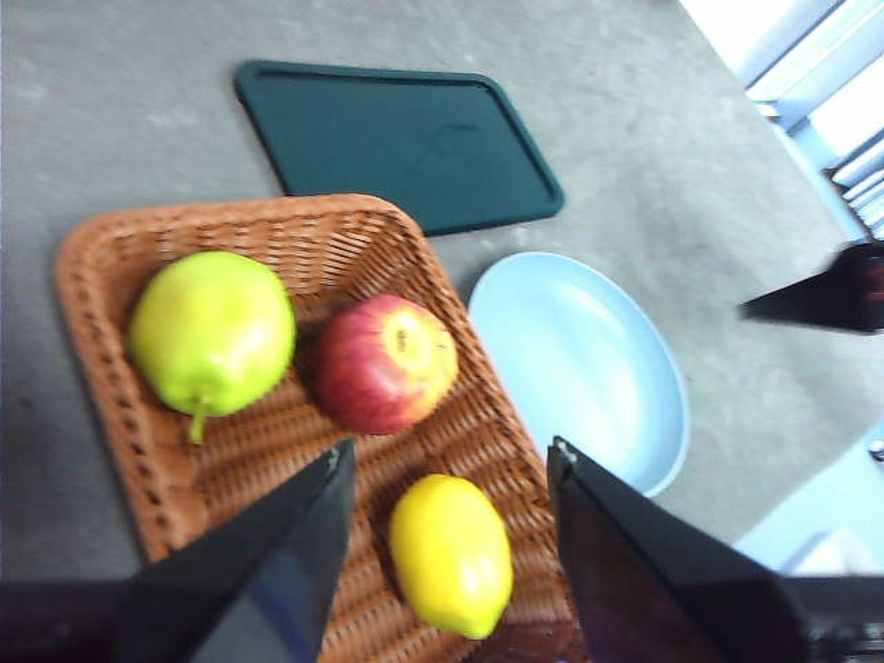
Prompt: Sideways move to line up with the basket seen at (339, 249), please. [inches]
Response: Left: 2.8 in.

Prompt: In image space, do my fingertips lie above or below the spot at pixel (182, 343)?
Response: Below.

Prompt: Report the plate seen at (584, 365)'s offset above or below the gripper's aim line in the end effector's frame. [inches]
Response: Down: 5.0 in.

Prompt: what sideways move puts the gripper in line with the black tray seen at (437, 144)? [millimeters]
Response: Left: 13 mm.

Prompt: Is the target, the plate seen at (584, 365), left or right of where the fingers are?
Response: Right.

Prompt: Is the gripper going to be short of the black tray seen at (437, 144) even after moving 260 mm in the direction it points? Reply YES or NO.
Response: YES.

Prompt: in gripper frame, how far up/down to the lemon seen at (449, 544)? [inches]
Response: Down: 5.0 in.

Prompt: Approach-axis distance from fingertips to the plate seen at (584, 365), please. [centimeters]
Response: Approximately 34.2 cm.

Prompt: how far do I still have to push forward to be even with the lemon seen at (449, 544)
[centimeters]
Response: Approximately 13.0 cm.

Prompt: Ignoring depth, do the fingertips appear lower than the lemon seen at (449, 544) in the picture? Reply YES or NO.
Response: NO.

